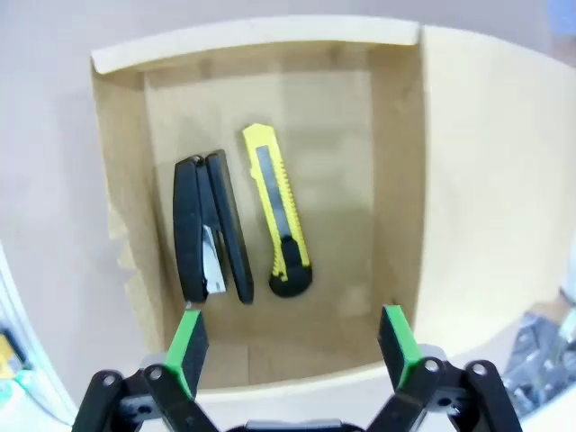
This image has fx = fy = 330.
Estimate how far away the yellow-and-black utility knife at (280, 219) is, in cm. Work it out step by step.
Actual span: about 14.5 cm
Edges: (263, 124), (294, 296)
Apparent span = sqrt((294 - 263)^2 + (296 - 124)^2) = 175 px
Depth = focal length * actual span / apparent span = 330 * 14.5 / 175 = 27.3 cm
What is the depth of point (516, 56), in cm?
16.1
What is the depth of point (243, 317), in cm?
29.0
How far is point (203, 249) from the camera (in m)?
0.250
